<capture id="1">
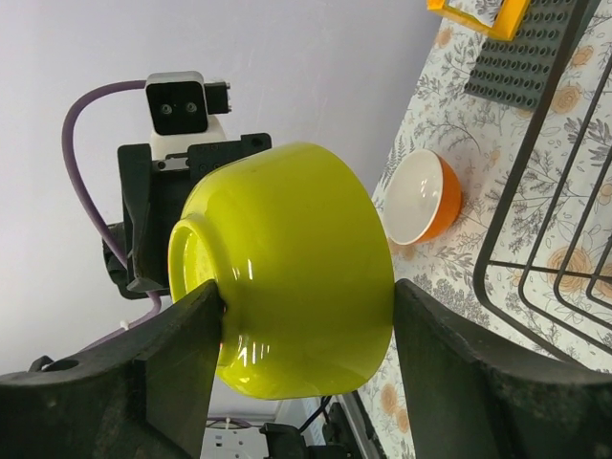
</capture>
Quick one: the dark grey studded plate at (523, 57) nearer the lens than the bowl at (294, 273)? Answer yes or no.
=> No
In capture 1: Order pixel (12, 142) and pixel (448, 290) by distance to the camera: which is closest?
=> Pixel (448, 290)
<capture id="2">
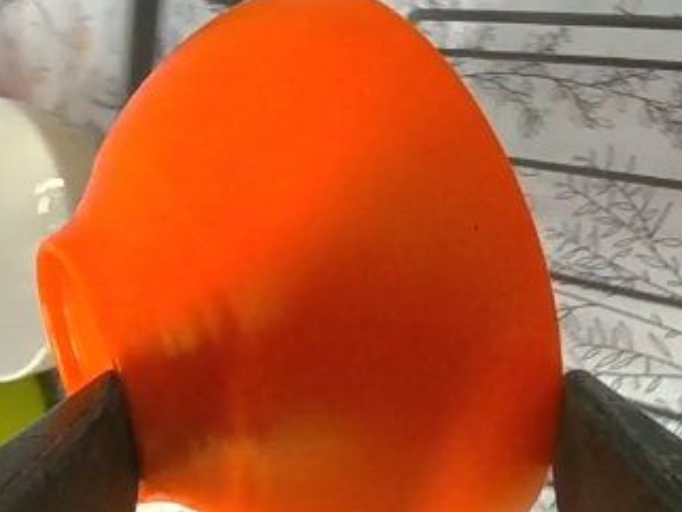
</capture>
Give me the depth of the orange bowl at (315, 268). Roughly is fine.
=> About 0.13 meters
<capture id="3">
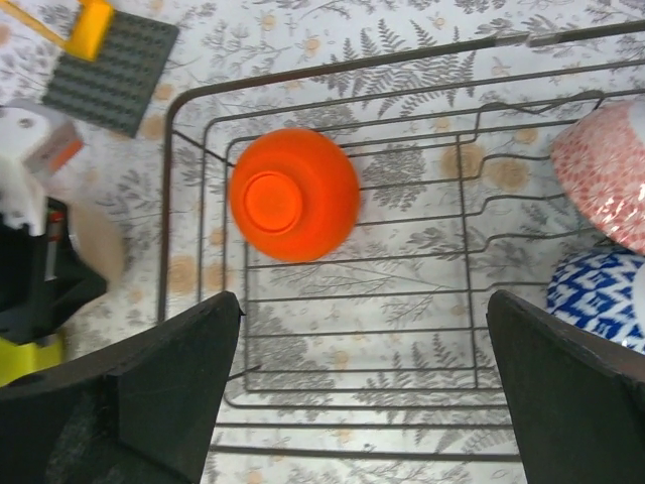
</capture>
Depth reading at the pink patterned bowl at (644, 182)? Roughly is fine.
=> About 0.23 meters
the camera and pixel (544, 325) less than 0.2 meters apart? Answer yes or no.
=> Yes
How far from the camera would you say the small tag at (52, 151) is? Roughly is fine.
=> About 0.28 meters
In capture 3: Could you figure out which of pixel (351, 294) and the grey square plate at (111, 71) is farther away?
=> The grey square plate at (111, 71)
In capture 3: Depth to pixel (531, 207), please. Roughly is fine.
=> About 0.35 meters
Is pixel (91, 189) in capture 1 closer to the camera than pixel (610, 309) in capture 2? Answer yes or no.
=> No
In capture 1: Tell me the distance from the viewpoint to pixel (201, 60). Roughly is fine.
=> About 0.61 meters
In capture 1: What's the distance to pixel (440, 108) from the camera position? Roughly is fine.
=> About 0.57 meters
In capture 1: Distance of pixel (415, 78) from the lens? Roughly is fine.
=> About 0.69 meters
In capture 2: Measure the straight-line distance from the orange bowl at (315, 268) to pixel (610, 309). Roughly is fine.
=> About 0.17 meters
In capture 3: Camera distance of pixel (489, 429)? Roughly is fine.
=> About 0.34 meters
